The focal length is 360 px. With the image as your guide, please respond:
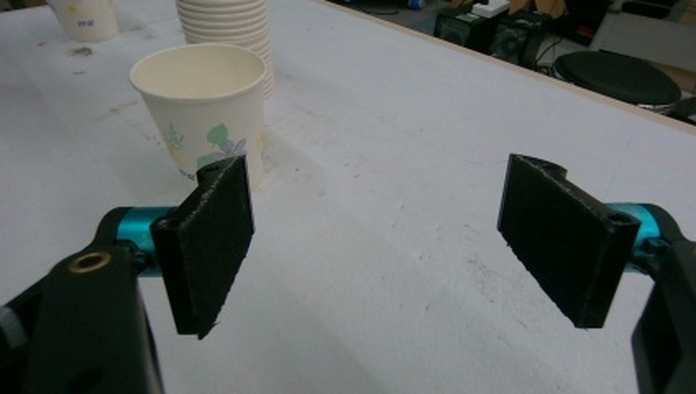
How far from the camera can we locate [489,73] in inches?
16.05

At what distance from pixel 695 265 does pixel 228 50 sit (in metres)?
0.236

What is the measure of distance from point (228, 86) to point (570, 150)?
0.280 m

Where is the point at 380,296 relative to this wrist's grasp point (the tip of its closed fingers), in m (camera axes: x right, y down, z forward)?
(0.009, 0.047, 0.080)

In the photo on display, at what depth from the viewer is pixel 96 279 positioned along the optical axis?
0.061m

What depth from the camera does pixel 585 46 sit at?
6.467 feet

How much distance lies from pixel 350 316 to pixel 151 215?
12.5 cm

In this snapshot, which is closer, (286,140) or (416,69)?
(286,140)

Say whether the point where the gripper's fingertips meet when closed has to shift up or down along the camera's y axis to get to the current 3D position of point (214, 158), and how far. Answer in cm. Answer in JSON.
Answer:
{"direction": "up", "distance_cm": 2.9}

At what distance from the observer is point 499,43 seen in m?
1.569

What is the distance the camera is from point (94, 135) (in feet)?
0.922

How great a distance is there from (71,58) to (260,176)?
0.297 metres

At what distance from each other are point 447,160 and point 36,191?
290 millimetres

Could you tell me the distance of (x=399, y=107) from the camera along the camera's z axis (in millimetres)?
339

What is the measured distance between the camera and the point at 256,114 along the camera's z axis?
211mm

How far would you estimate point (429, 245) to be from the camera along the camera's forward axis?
0.718 ft

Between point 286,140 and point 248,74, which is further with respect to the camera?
point 286,140

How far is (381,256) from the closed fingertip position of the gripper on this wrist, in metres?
0.103

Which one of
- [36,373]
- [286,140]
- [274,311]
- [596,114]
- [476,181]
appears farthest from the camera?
[596,114]

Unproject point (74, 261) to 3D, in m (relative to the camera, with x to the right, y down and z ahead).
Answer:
(-0.051, 0.012, 0.066)

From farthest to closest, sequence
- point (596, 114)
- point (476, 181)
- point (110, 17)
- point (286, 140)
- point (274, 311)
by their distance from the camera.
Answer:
point (110, 17), point (596, 114), point (286, 140), point (476, 181), point (274, 311)

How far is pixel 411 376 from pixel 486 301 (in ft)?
0.200

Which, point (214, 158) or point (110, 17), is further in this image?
point (110, 17)

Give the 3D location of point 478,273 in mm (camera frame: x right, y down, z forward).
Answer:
(76, 45, 206)

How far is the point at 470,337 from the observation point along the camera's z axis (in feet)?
0.583

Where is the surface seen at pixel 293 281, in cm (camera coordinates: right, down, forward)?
(-3.0, 4.7, 19.5)

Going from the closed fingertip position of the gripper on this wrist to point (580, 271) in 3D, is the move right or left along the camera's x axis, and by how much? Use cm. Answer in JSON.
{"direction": "right", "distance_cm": 4.2}
